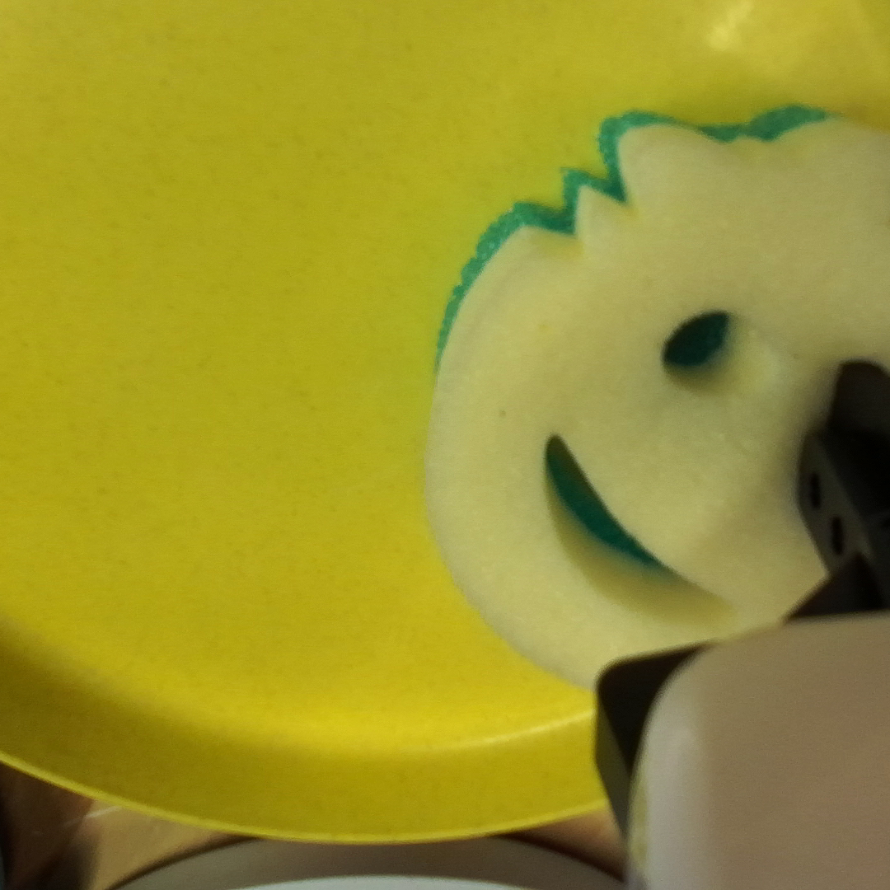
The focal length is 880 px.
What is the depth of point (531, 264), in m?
0.136
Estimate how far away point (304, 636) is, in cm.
21.5
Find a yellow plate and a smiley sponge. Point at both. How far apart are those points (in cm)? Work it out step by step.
Yellow plate: at (129, 208), depth ≈ 15.5 cm
Smiley sponge: at (662, 310), depth ≈ 13.9 cm
Difference in the image plane ≈ 9.4 cm
Depth difference = 15.5 − 13.9 = 1.6 cm
Distance = √(difference in the image plane² + depth difference²) = √(9.4² + 1.6²) = 9.5 cm
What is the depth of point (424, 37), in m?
0.144
